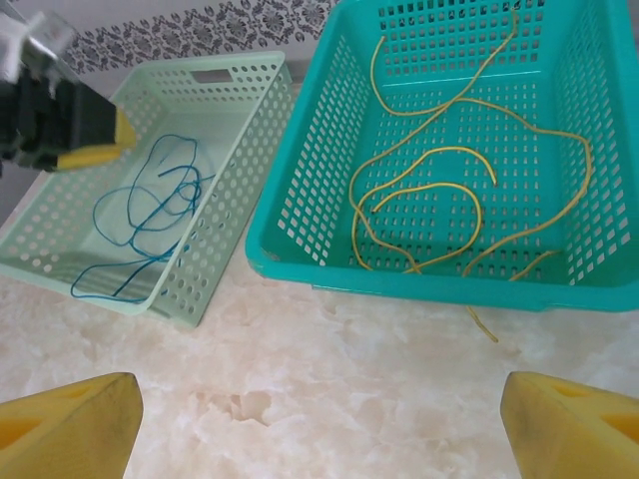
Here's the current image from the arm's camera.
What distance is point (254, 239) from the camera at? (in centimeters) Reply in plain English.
Maybe 30 cm.
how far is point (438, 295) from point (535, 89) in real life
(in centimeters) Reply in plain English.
Around 31 cm.
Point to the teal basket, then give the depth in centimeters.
(300, 253), 34 cm
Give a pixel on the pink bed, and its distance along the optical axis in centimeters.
I don't see any pink bed in this image.
